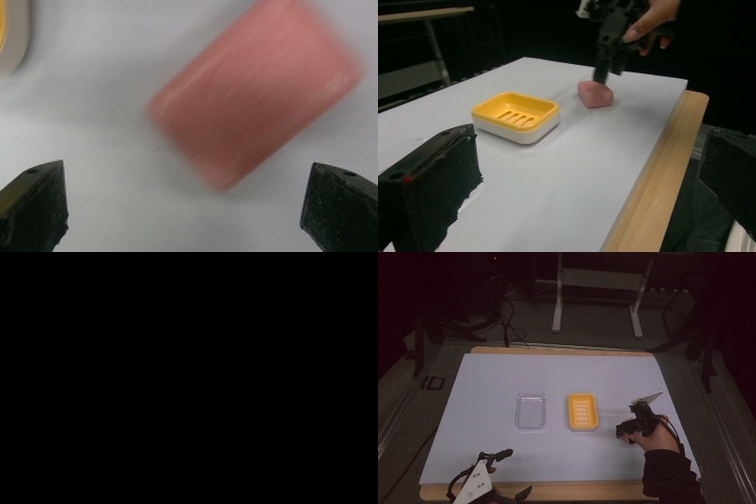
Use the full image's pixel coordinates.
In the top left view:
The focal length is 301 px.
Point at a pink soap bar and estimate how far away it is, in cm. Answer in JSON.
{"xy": [254, 88], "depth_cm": 11.9}
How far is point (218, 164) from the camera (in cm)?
12.5
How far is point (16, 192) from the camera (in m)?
0.076
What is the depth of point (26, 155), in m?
0.167
